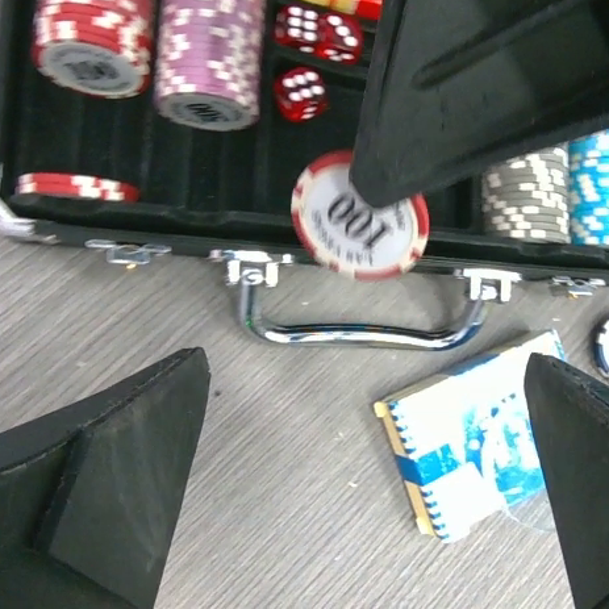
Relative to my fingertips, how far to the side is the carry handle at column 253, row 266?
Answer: Approximately 45 mm left.
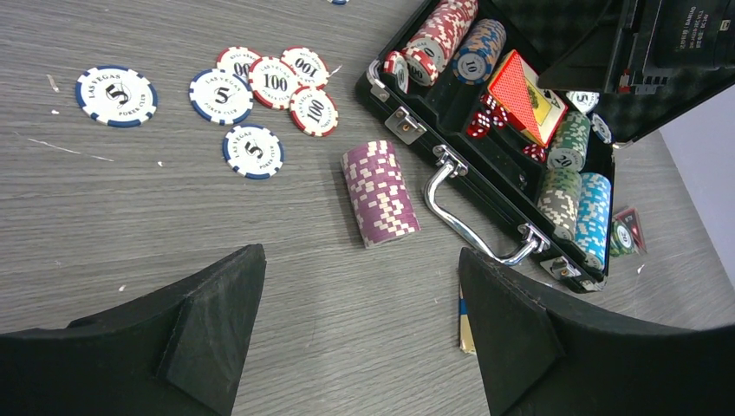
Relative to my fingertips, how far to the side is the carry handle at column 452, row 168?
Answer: Approximately 72 mm right.
